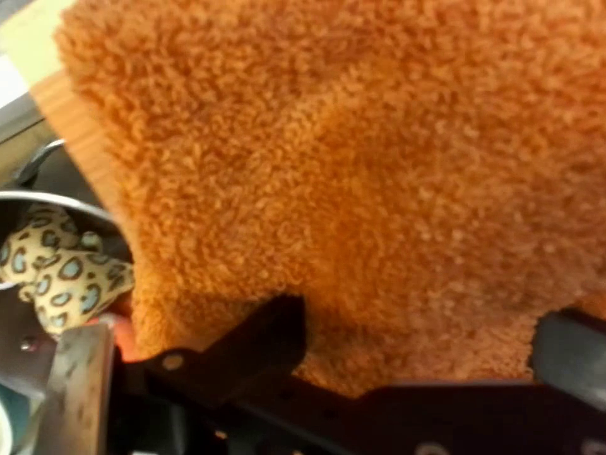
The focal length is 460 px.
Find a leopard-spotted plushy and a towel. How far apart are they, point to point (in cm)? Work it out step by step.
Leopard-spotted plushy: at (52, 263), depth ≈ 21.8 cm
Towel: at (436, 163), depth ≈ 10.3 cm
Difference in the image plane ≈ 15.7 cm
Depth difference = 21.8 - 10.3 = 11.5 cm
Total distance = √(difference in the image plane² + depth difference²) = √(15.7² + 11.5²) = 19.5 cm
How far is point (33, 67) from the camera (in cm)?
12.4
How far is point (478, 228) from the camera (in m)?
0.105
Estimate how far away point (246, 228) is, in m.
0.116
